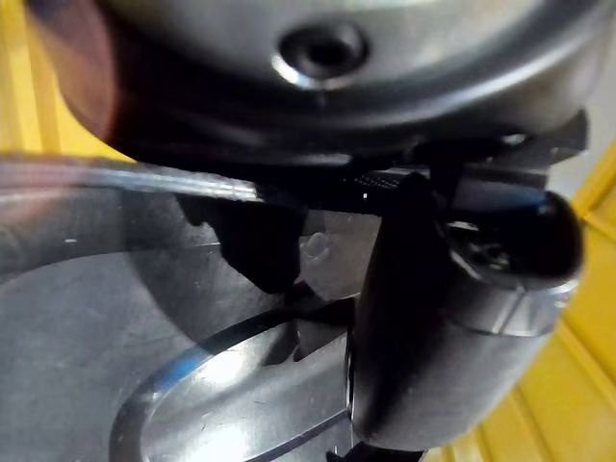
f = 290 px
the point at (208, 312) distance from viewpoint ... 10 cm
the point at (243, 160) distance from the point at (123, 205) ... 4 cm
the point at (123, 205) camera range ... 7 cm
